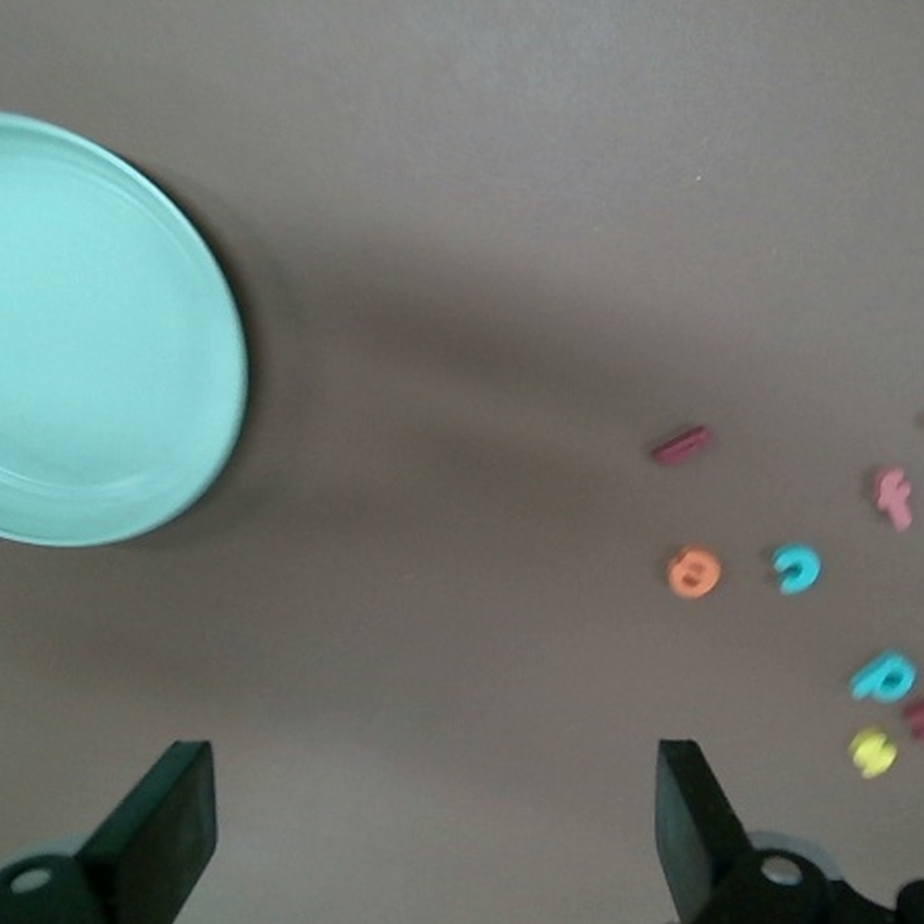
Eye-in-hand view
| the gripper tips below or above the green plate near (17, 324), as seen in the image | below |
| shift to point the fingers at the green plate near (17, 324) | 8.4 inches left; 4.2 inches up |
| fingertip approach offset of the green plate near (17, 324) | 8.8 inches |
